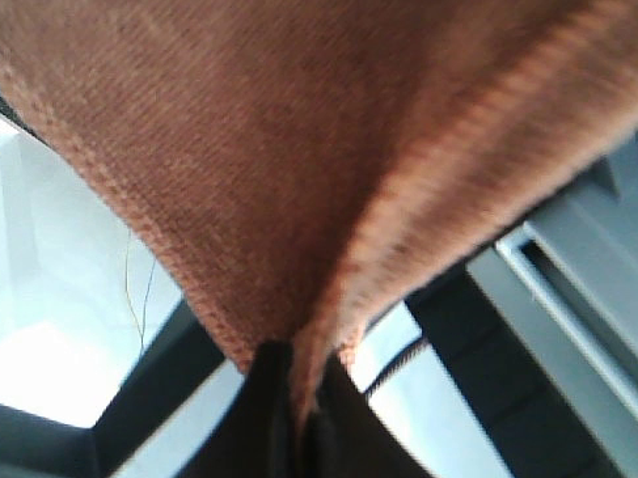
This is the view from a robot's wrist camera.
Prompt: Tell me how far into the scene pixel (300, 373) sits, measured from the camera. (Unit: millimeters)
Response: 103

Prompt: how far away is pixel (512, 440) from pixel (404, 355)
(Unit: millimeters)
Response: 81

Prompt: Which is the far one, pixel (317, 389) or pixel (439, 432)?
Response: pixel (439, 432)

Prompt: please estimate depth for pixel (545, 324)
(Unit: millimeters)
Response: 350

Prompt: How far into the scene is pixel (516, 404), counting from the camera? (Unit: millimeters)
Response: 280

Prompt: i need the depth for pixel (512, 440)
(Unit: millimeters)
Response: 273

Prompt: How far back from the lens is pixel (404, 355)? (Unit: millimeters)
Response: 343

